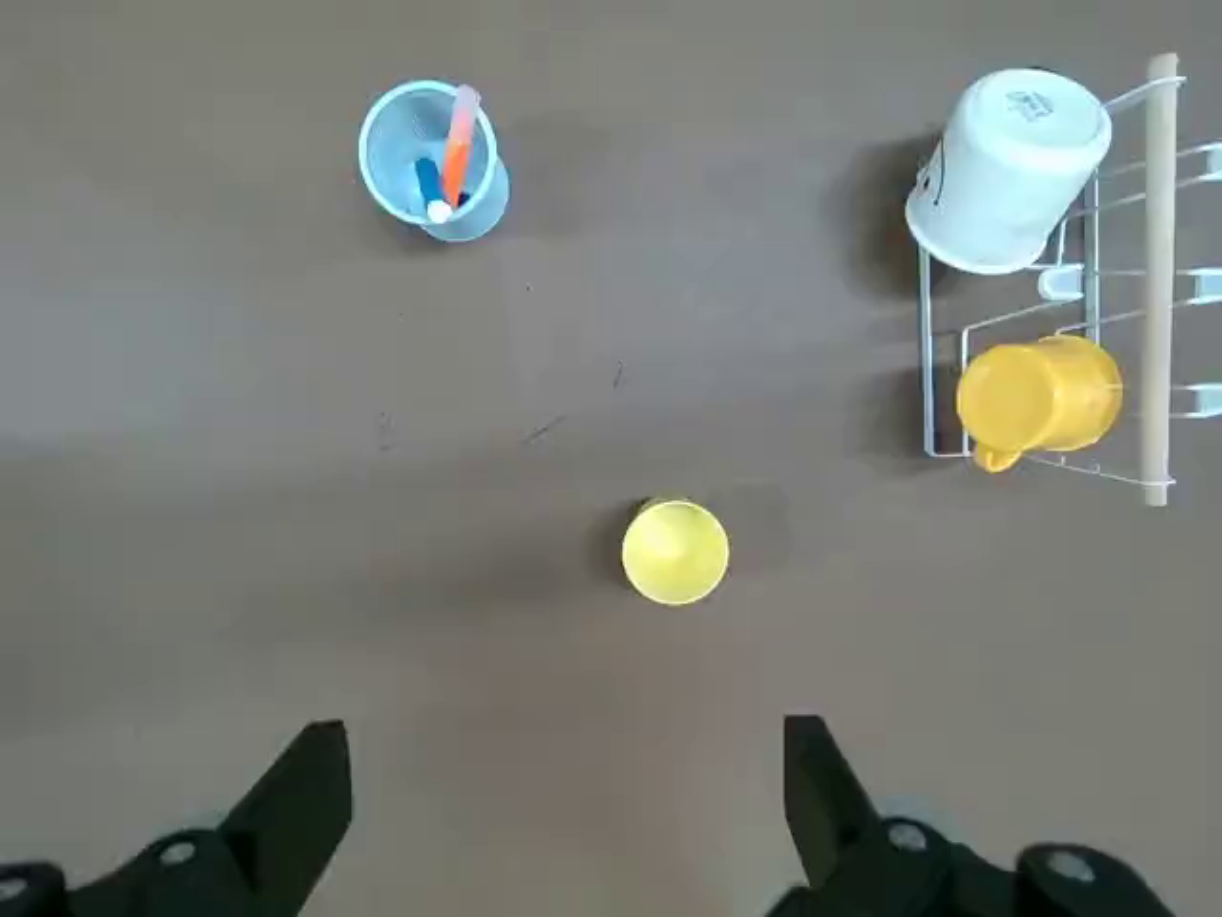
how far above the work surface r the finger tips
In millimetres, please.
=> 452
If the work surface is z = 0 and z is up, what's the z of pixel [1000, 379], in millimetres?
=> 139
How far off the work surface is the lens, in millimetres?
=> 596
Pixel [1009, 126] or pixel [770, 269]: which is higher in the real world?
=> pixel [1009, 126]
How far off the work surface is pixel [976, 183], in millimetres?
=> 135
